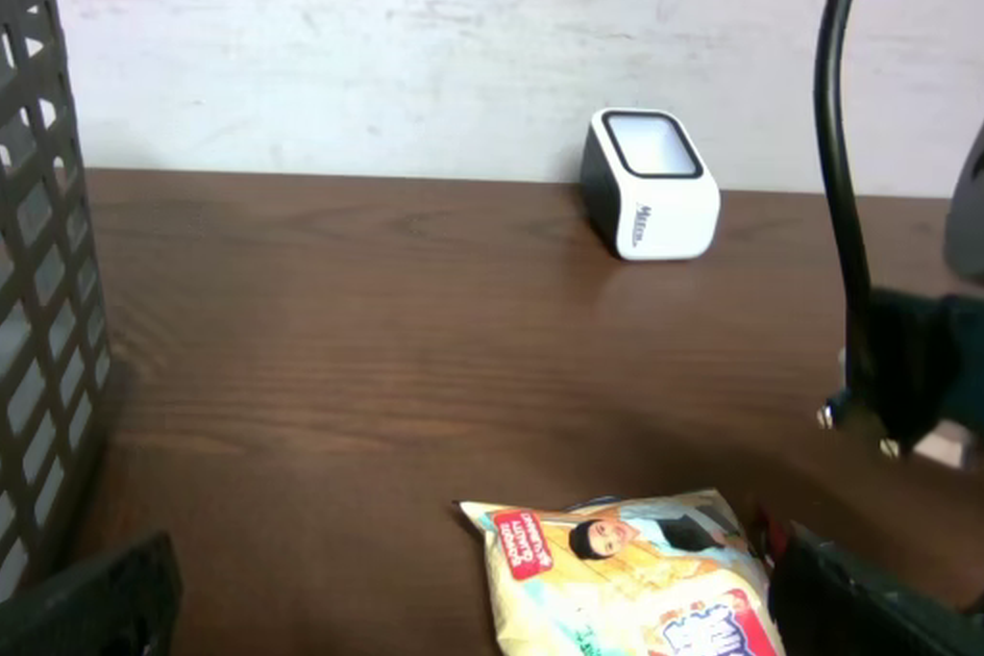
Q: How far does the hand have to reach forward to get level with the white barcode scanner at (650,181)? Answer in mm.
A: 415
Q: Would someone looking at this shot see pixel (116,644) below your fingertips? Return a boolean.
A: True
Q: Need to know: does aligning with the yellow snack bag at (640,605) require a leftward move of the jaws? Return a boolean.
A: False
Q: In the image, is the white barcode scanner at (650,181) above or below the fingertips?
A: Above
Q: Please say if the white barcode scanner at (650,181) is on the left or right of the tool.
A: right
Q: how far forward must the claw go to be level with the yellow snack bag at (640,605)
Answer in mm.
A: 108
